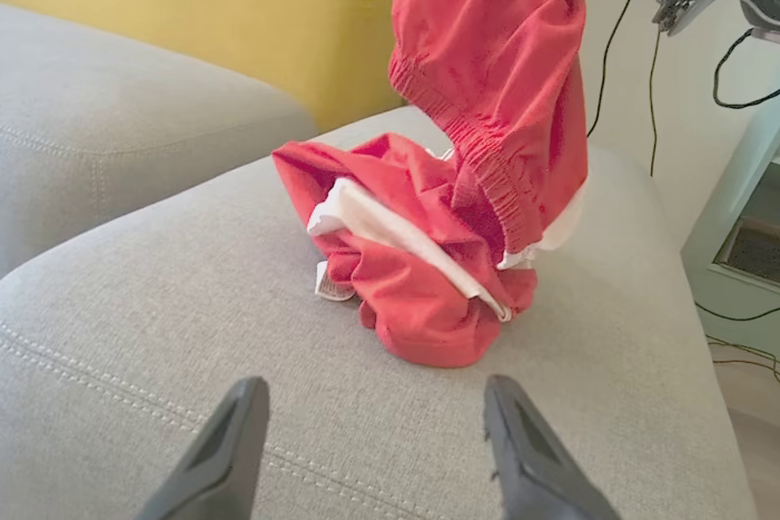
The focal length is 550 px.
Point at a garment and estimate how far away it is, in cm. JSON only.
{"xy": [490, 8], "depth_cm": 27.2}
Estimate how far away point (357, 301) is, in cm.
37.3
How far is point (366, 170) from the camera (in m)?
0.37
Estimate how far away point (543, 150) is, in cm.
29.0
